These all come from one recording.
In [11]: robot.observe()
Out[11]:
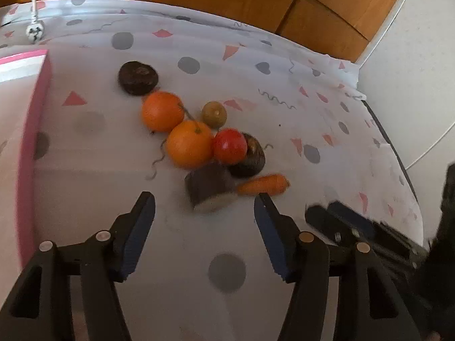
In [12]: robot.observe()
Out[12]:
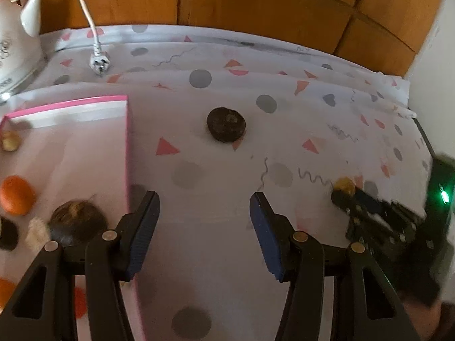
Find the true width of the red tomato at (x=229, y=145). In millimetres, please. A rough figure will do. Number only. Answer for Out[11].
28

